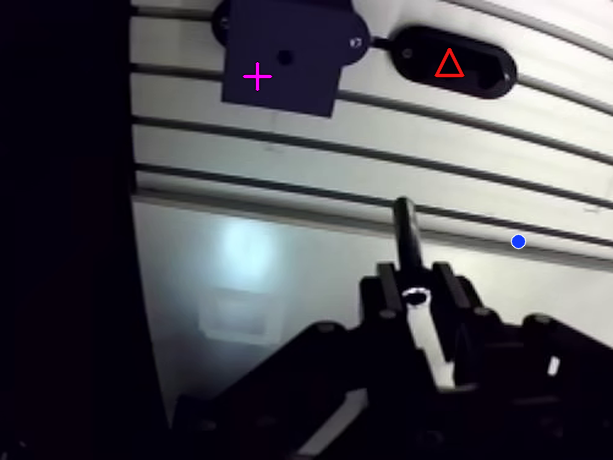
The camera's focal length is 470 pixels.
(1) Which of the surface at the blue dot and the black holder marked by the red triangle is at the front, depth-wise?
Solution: the black holder marked by the red triangle
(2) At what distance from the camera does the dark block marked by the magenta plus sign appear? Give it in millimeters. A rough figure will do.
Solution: about 287 millimetres
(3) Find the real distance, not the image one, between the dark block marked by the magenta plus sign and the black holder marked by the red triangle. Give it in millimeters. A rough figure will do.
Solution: about 147 millimetres
